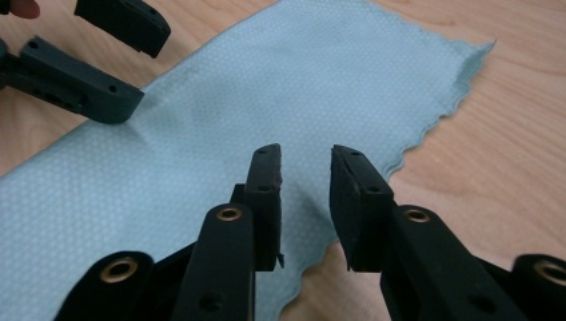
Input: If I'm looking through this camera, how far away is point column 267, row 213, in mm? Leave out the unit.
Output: 74
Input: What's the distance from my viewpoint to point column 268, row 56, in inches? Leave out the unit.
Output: 6.7
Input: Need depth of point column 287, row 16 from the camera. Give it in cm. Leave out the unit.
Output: 18.9
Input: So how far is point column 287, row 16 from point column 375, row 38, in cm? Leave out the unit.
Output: 5.8
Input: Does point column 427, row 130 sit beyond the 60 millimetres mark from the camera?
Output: Yes
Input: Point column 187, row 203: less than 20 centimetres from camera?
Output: Yes
